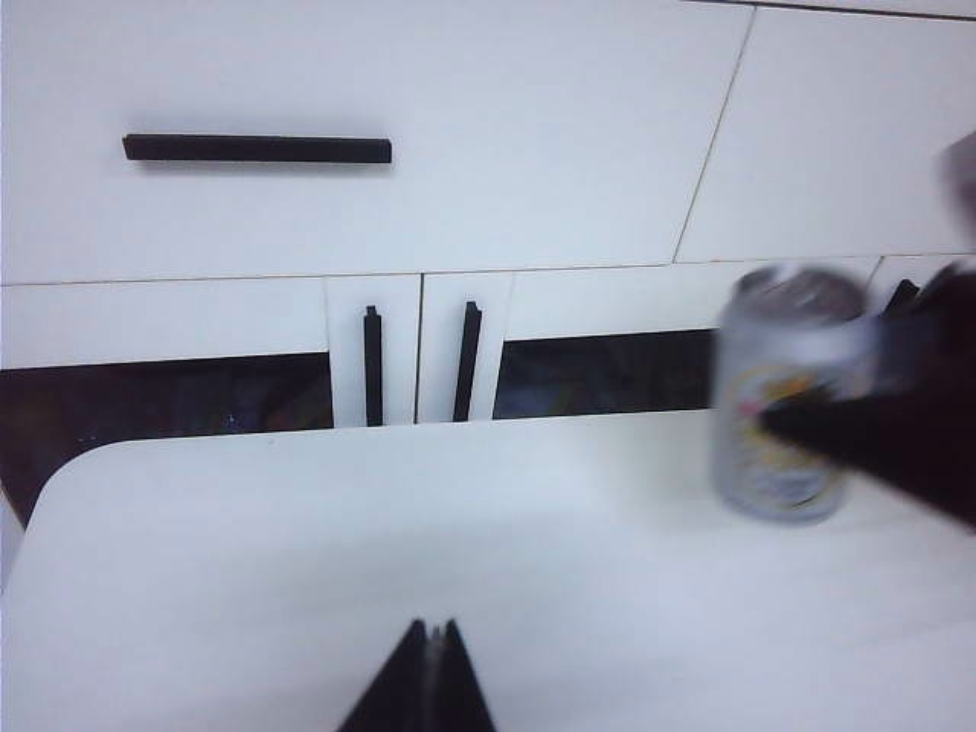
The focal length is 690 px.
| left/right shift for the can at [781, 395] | right: 12.3 cm |
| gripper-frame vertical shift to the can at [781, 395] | down: 7.0 cm |
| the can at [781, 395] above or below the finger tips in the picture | above |
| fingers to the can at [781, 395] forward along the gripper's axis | 18.2 cm |
